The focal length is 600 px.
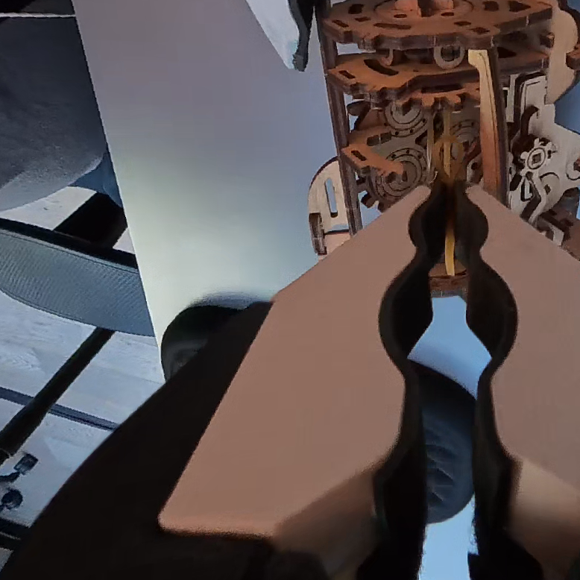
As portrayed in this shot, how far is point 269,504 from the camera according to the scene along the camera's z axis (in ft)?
0.235

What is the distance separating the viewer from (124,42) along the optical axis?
0.831 ft

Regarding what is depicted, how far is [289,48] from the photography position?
0.147 metres

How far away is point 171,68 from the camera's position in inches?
9.87

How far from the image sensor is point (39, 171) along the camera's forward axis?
41.9 centimetres

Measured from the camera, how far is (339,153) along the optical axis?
0.157 m
